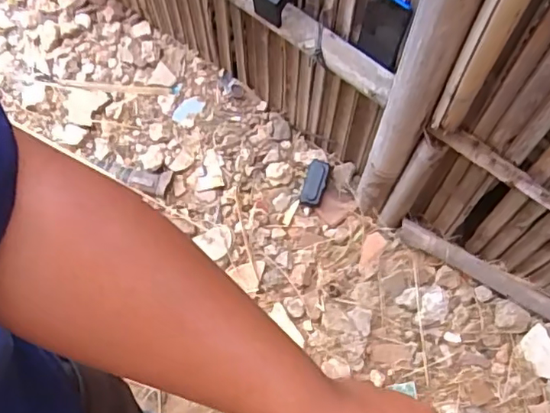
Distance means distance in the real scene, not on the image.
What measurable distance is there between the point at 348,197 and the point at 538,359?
55.2cm

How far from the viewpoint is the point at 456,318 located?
4.002 ft

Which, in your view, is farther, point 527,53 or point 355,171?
point 355,171

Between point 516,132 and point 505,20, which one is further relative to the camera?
point 516,132

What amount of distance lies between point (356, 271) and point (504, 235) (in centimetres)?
33.1

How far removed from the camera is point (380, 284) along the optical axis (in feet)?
4.09

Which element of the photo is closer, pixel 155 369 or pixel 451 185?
pixel 155 369

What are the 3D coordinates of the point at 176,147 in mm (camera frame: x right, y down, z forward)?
(-232, -140, 1345)

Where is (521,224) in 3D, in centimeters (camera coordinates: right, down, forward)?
(49.4, 3.7, 108.4)

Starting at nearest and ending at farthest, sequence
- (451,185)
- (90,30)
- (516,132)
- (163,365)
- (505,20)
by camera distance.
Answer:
(163,365), (505,20), (516,132), (451,185), (90,30)

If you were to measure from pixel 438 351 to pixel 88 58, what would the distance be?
111.3 centimetres

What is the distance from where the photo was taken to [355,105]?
44.82 inches

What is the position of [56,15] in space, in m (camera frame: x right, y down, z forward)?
(-0.565, -0.492, 1.491)

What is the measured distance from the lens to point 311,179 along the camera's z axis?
4.205 feet

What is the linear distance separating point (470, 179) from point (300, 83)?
40.2 cm

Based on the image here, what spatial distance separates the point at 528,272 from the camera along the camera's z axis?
1218mm

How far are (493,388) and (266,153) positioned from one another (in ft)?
2.44

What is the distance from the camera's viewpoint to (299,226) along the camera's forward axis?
129.6 cm

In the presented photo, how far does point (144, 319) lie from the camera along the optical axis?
0.30 m

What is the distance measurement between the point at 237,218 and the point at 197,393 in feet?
3.27

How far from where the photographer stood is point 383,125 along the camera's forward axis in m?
1.00

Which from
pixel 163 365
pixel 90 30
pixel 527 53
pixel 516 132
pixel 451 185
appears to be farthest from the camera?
pixel 90 30

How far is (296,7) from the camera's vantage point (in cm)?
99.8
